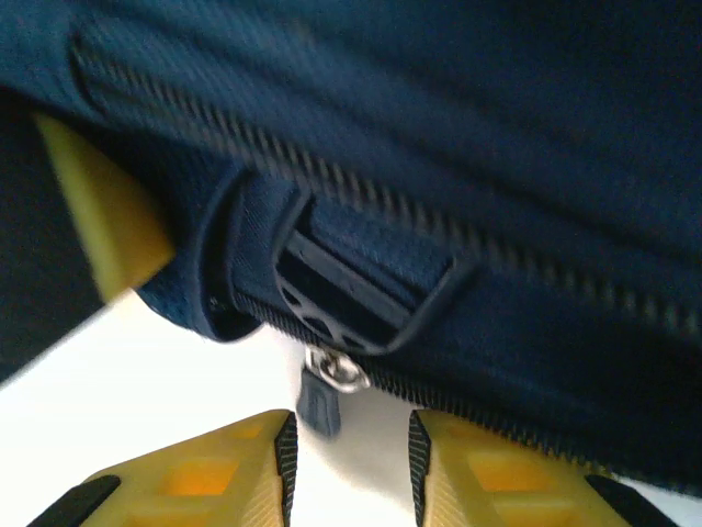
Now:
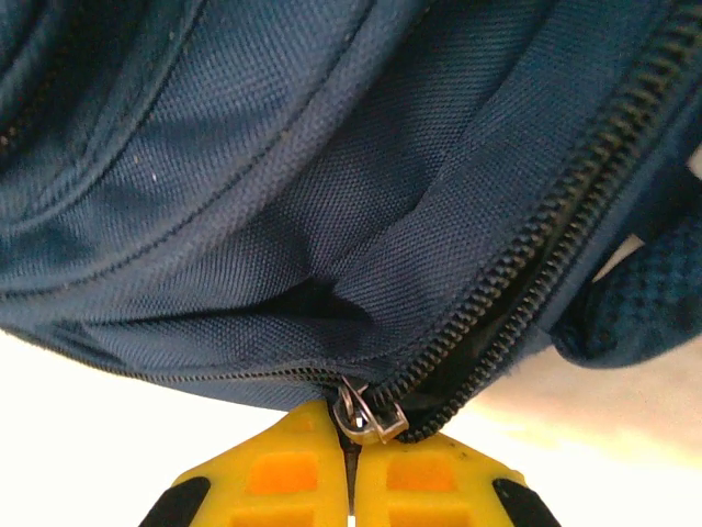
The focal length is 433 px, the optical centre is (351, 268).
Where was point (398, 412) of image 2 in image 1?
moved
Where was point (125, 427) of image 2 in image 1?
out of view
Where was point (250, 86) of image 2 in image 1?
out of view
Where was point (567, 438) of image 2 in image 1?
out of view
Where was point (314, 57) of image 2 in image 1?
out of view
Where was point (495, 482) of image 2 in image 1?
on the gripper
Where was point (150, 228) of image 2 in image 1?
out of view
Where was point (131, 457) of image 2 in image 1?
out of view
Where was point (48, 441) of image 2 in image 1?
out of view
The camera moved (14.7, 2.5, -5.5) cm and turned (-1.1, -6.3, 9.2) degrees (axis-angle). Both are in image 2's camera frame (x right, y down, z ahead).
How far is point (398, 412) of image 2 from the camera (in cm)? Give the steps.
Same point in image 1: it moved, so can't triangulate
Depth by eye ≈ 8.2 cm
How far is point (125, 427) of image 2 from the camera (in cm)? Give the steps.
Same point in image 1: out of view, so can't triangulate
Depth by eye ≈ 16.3 cm
